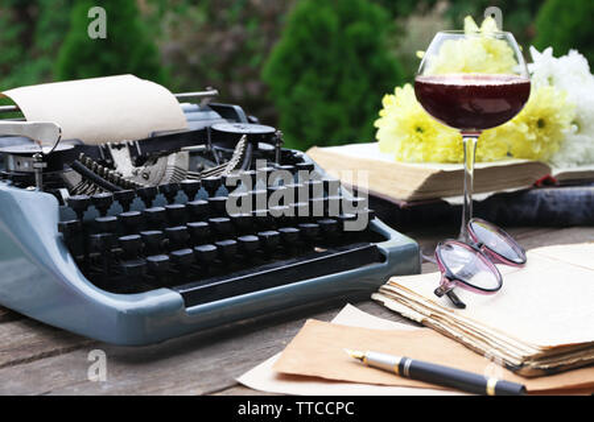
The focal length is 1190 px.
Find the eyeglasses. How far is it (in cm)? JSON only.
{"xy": [477, 260], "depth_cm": 89.0}
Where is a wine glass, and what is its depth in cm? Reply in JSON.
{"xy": [473, 91], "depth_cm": 95.8}
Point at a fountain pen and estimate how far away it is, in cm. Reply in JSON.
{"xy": [438, 375], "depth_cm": 75.5}
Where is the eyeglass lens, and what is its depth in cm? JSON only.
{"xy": [469, 265], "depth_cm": 88.9}
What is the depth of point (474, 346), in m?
0.803
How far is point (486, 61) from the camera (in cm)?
103.4
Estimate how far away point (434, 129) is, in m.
1.106
